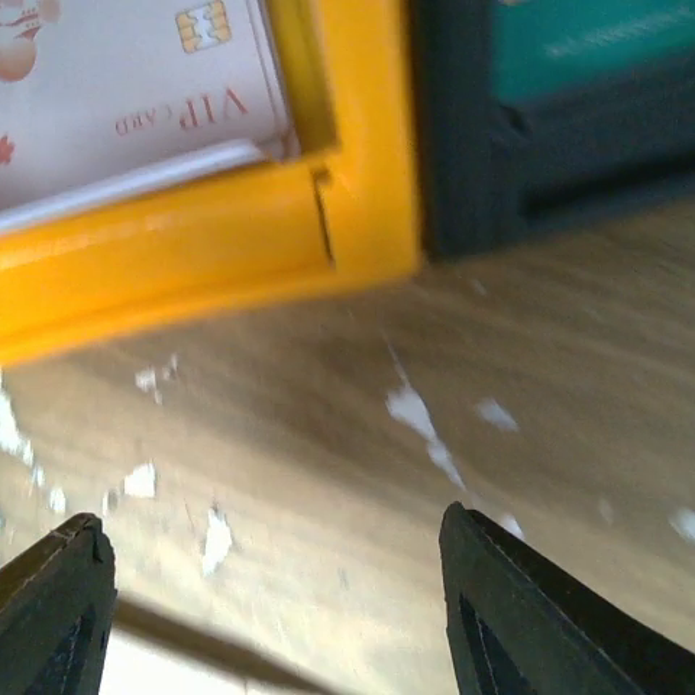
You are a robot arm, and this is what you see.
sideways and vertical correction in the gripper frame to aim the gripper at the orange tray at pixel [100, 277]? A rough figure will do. left 31 mm, then up 39 mm
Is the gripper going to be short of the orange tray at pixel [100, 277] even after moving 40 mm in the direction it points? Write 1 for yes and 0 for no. 0
